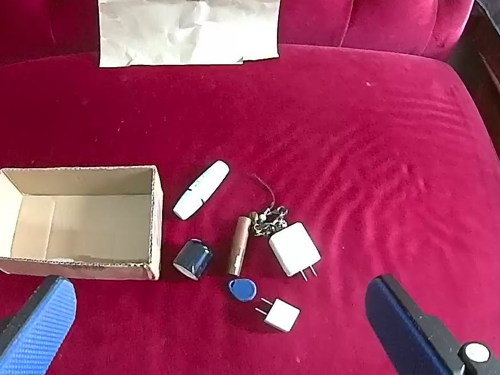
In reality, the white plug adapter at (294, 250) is 46 millimetres wide.
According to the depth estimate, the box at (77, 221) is 431 millimetres from the camera.
